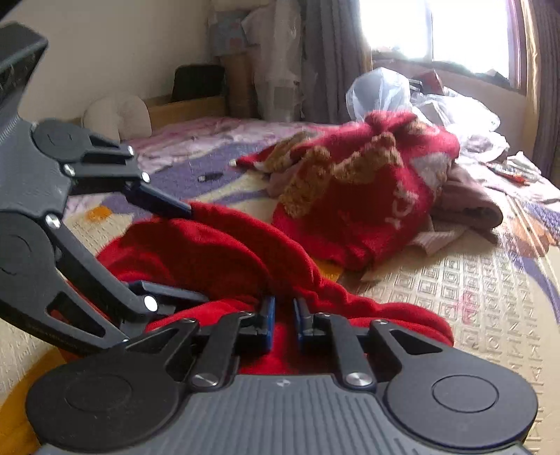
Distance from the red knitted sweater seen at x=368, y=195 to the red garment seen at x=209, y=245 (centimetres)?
distance from the red garment seen at x=209, y=245 to the red knitted sweater seen at x=368, y=195 is roughly 22.3 centimetres
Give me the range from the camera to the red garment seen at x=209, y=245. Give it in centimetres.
The red garment seen at x=209, y=245 appears at a camera distance of 15.4 centimetres.
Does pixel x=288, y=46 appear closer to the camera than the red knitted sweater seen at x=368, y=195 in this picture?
No.
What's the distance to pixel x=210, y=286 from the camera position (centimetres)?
Pixel x=210, y=286 sits 15.2 centimetres from the camera.
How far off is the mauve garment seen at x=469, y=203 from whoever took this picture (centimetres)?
Looking through the camera, the mauve garment seen at x=469, y=203 is about 29.3 centimetres away.
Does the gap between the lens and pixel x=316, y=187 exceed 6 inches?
Yes.
